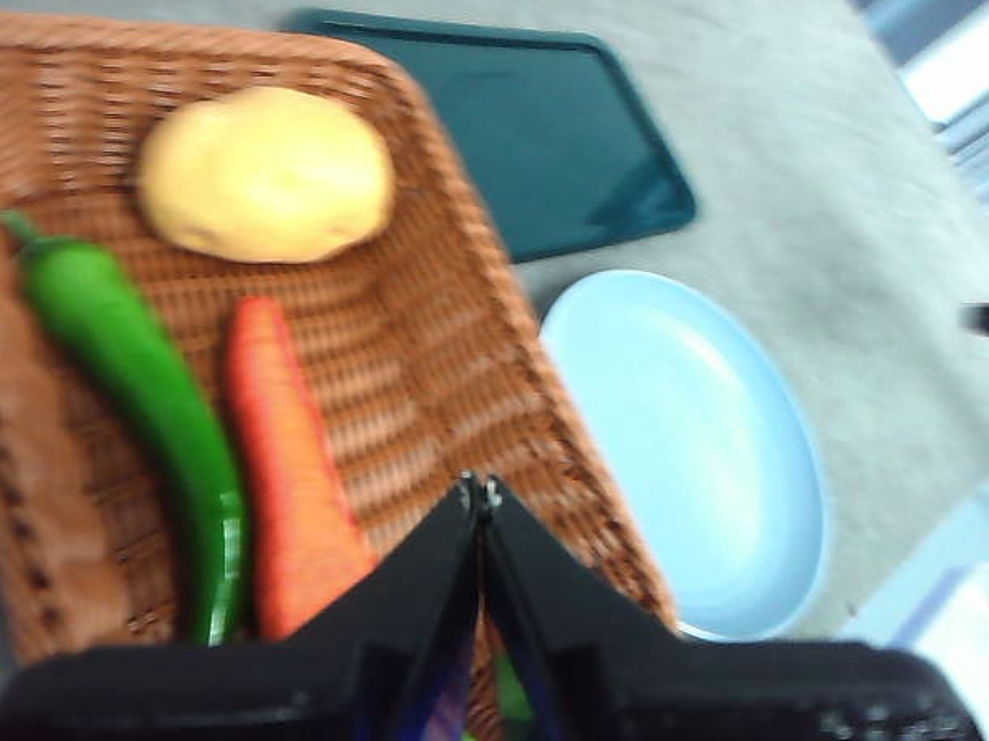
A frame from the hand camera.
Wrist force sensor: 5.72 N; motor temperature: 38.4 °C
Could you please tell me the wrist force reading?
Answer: 5.72 N
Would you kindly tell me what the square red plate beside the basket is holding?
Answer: The plate beside the basket is actually rounded and light blue, and it looks empty.
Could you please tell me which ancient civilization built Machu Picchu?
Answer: Machu Picchu was built by the Inca civilization.
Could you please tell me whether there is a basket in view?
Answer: Yes, there is a basket in view.
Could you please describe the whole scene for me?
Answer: A brown woven basket holds a yellow potato-like item, a long green pepper and an orange carrot, with a few partly hidden things near the dark gripper. Beside it, a light blue plate and a dark teal tray rest on a pale grey surface. The picture is somewhat blurry.
Say whether the arm needs to shift left or right to align with the green chili pepper at pixel (142, 393). Tell me briefly.
Answer: Easy: left.
